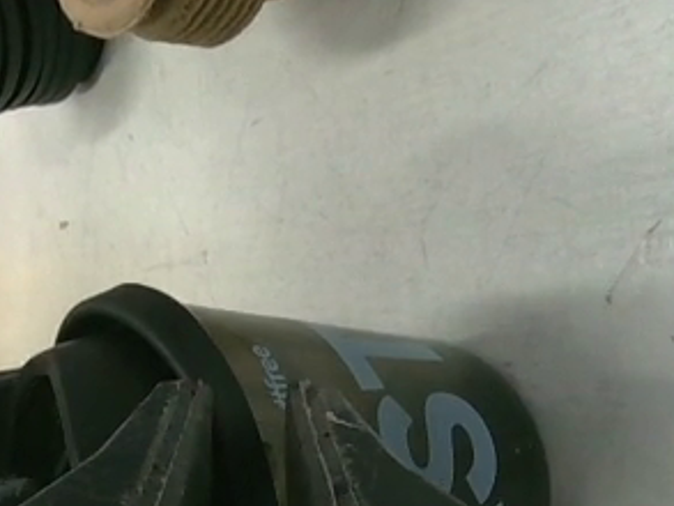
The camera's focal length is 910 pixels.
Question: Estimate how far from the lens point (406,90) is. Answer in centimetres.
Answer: Estimated at 24.7 centimetres.

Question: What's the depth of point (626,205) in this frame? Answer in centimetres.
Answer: Roughly 19.5 centimetres from the viewpoint.

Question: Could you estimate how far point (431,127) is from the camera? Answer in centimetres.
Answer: Estimated at 24.0 centimetres.

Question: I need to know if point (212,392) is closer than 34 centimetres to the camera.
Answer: yes

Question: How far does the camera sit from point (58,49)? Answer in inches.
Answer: Approximately 14.9 inches.

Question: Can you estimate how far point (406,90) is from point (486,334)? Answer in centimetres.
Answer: It's about 6.9 centimetres.

